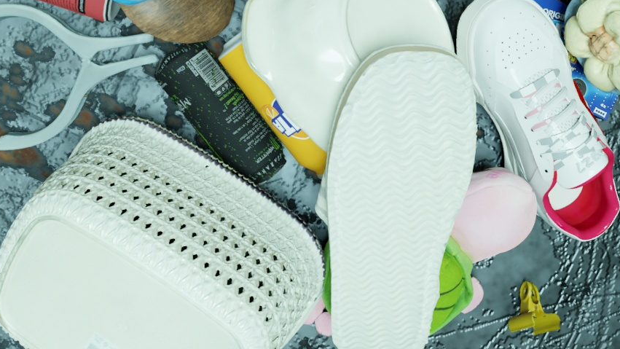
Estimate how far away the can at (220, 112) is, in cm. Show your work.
Edge pixels: (172, 50), (269, 177)
Actual span ≈ 14.0 cm
Span in pixels = √((269 − 172)² + (177 − 50)²) = 160 px
Focal length ≈ 670 px
Distance from the camera = focal length × actual span / span in pixels = 670 × 14.0 / 160 = 58.6 cm
